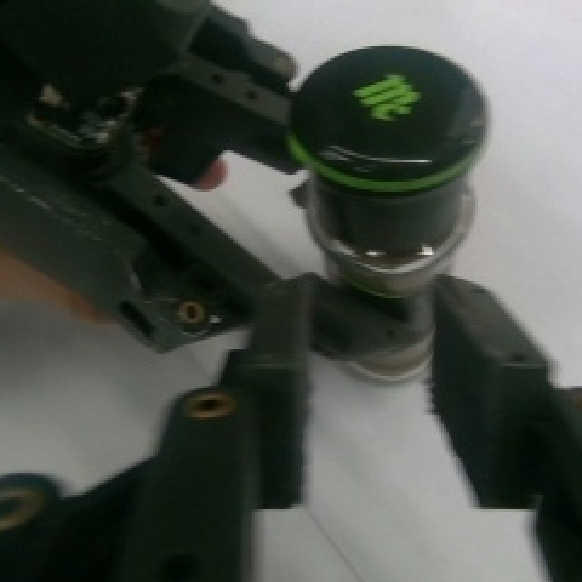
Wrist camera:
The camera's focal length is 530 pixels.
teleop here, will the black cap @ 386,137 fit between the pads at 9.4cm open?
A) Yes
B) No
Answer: A
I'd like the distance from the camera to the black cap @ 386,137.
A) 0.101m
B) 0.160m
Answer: A
